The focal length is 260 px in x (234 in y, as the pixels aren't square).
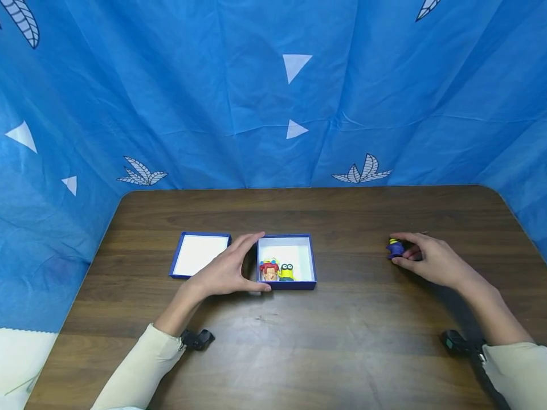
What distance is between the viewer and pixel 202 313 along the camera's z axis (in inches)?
21.11

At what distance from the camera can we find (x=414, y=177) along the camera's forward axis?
27.49 inches

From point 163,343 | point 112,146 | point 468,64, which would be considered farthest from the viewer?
point 112,146

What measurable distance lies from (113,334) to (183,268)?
19.7cm

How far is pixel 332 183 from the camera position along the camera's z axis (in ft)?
2.355

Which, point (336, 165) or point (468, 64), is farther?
point (336, 165)

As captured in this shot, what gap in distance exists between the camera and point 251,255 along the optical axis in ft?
2.003

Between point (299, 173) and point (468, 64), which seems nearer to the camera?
point (468, 64)

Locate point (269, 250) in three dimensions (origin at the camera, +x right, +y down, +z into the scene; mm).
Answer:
(-11, 115, 604)

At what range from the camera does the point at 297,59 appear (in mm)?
450

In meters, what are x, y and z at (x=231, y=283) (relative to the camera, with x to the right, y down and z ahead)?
(-0.078, 0.163, 0.484)

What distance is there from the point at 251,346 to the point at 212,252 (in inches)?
8.73

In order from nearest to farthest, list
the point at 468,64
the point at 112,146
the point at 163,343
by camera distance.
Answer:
1. the point at 163,343
2. the point at 468,64
3. the point at 112,146

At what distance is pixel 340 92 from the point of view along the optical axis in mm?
510

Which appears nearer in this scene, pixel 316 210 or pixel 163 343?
pixel 163 343

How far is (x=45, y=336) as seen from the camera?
478 millimetres

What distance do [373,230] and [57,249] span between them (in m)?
0.708

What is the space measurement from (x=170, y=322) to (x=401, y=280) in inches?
18.33

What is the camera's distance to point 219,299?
1.804ft

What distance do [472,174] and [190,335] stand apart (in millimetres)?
763

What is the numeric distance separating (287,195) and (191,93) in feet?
1.216

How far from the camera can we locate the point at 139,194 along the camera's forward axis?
0.746m

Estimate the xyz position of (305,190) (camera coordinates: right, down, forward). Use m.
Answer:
(0.088, -0.045, 0.737)
